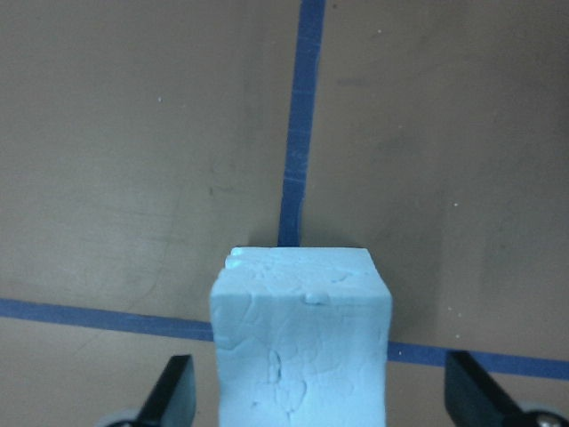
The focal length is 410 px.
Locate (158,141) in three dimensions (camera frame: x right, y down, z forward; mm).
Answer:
(-55, -31, 179)

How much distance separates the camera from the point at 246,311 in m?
0.13

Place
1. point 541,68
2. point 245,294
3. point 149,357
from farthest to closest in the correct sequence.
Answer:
1. point 149,357
2. point 541,68
3. point 245,294

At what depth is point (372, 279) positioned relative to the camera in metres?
0.14

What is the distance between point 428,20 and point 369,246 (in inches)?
3.80

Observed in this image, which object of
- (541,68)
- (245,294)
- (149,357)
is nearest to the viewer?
(245,294)

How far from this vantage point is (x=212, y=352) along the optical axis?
0.20 meters

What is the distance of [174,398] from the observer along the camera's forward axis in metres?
0.12

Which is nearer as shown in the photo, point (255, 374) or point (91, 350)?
point (255, 374)

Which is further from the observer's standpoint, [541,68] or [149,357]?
[149,357]

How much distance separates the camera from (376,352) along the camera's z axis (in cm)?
13.3

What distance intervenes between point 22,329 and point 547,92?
26.0 centimetres

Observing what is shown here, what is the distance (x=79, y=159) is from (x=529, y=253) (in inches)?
8.01

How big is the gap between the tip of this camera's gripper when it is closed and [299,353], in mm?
30

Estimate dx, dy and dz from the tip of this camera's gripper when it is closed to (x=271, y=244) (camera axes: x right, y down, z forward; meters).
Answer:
(-0.018, -0.044, 0.026)

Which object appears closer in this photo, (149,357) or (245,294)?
(245,294)

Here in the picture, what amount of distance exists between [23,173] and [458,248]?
19.7cm

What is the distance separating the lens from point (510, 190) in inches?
7.00

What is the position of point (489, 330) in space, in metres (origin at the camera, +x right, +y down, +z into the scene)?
(0.094, 0.054, 0.191)

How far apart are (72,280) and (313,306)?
126 mm

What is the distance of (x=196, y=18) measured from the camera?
16.8 cm

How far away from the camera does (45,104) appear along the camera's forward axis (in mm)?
178

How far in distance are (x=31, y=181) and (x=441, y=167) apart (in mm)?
181

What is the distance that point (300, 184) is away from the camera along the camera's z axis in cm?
18.1

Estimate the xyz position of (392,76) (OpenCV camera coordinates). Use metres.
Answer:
(0.044, -0.056, 0.170)

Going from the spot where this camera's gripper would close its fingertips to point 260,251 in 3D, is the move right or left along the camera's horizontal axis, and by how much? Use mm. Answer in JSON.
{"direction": "left", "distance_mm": 23}

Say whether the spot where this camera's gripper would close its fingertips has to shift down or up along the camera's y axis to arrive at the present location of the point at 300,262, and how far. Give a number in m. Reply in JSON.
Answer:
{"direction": "up", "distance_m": 0.039}
